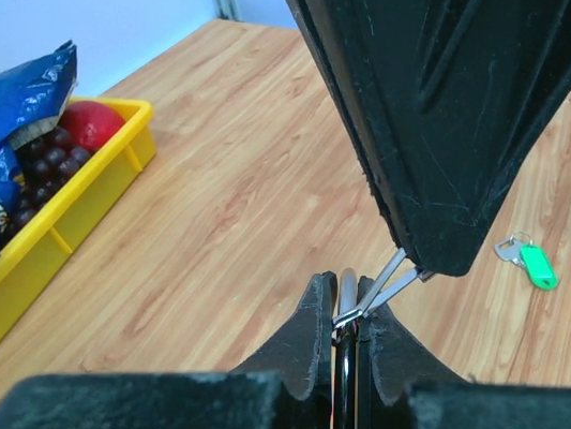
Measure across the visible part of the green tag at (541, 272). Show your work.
Actual span ≈ 4.3 cm
Edge pixels: (527, 244), (549, 288)
Span in pixels = √((549 - 527)² + (288 - 244)²) = 49 px
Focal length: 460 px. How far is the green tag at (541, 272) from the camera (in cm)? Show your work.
Distance = focal length · actual span / span in pixels = 460 · 4.3 / 49 = 40.4 cm
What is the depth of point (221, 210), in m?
0.479
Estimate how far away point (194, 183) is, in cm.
51.3
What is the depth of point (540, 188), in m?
0.461
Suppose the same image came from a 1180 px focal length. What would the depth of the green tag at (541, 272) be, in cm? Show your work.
Distance = focal length · actual span / span in pixels = 1180 · 4.3 / 49 = 103.6 cm
